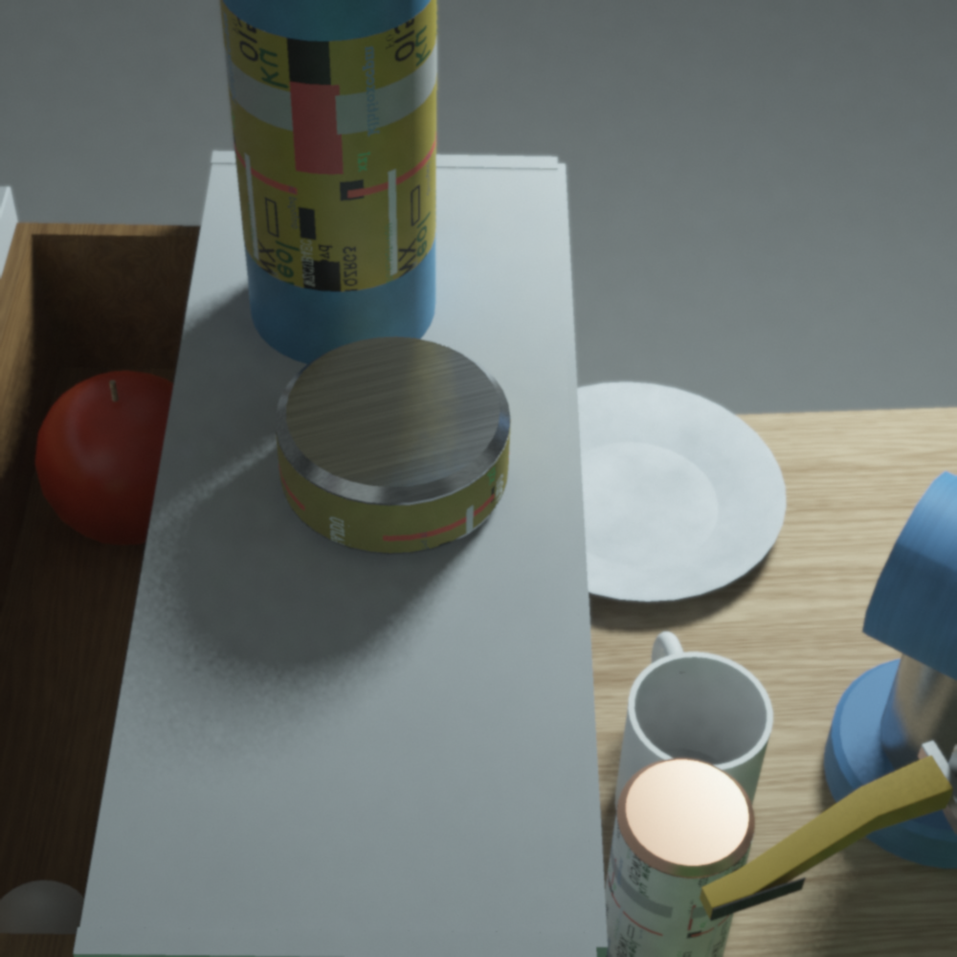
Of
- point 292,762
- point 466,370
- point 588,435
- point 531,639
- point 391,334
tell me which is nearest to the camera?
point 292,762

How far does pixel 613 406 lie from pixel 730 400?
952 millimetres

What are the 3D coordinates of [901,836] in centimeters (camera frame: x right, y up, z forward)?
(22.8, -19.3, 93.9)

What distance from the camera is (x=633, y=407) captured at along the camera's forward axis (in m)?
1.172

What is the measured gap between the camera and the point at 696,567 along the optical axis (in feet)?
3.551

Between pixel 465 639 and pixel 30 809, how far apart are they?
0.203 m

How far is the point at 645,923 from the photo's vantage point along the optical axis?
85.3 cm

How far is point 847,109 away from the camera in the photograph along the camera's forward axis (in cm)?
251.4

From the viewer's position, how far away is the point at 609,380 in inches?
83.41

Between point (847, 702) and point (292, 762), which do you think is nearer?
point (292, 762)

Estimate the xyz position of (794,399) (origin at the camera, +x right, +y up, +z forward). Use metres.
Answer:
(0.381, 0.095, 2.102)

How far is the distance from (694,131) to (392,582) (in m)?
1.955

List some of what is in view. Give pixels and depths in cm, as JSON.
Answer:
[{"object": "plate", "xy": [672, 492], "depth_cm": 113.3}]

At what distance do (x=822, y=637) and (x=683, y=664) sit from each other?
0.156m

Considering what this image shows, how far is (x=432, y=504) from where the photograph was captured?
60.6 centimetres

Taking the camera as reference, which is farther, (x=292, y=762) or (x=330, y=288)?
(x=330, y=288)

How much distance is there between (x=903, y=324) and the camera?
2199 millimetres

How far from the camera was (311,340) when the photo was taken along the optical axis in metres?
0.683
